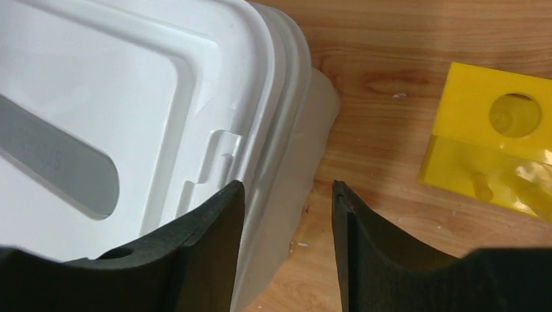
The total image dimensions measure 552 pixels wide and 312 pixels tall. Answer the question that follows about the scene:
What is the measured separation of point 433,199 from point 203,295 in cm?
22.0

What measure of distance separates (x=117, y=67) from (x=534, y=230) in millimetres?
277

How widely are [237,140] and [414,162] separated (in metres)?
0.173

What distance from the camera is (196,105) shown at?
15.5 centimetres

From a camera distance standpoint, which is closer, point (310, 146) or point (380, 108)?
point (310, 146)

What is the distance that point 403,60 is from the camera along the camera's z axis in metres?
0.266

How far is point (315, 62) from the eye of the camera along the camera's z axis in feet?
0.985

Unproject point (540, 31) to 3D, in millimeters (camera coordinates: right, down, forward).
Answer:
(180, -84, 223)

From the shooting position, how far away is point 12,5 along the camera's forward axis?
215 mm

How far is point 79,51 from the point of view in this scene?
0.619 ft

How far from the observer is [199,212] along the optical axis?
10.8 centimetres

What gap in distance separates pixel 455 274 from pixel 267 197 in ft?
0.425

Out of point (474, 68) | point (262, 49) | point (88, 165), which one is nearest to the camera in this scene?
point (262, 49)

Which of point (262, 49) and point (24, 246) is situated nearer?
point (262, 49)

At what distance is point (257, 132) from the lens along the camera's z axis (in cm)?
14.6

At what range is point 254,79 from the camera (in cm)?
14.1

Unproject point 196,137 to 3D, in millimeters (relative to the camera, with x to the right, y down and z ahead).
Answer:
(-33, -8, 154)

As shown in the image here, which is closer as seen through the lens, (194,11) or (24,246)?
(194,11)

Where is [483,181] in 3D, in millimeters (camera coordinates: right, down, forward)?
(142, 18, 232)

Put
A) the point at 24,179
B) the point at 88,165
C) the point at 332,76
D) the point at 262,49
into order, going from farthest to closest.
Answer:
the point at 332,76 > the point at 24,179 > the point at 88,165 > the point at 262,49

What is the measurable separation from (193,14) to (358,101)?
16.9 cm

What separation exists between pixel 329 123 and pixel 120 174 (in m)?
0.162

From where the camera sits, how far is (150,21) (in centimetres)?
16.4
